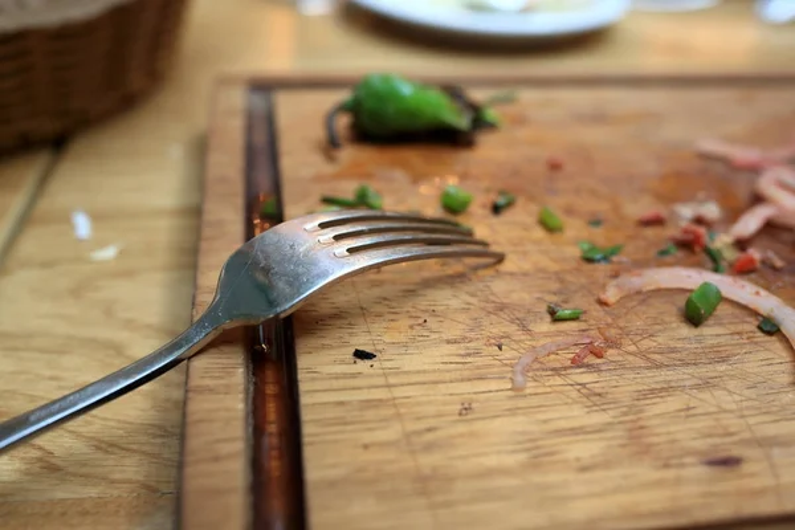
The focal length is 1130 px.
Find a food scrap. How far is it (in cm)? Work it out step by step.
Position in the image: (408, 111)
Endpoints: (331, 109), (496, 117)
Apparent span = sqrt((496 - 331)**2 + (117 - 109)**2) = 165 px
Actual span ~ 5.8 cm
Depth = focal length * actual span / apparent span = 1130 * 5.8 / 165 = 39.7 cm
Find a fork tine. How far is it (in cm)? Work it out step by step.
Position in the image: (367, 216)
Endpoints: (306, 220), (457, 223)
Apparent span = sqrt((457 - 306)**2 + (223 - 220)**2) = 151 px
Actual span ~ 4.3 cm
Depth = focal length * actual span / apparent span = 1130 * 4.3 / 151 = 32.2 cm
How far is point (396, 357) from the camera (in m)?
0.300
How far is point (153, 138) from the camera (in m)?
0.425
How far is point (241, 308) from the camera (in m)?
0.292
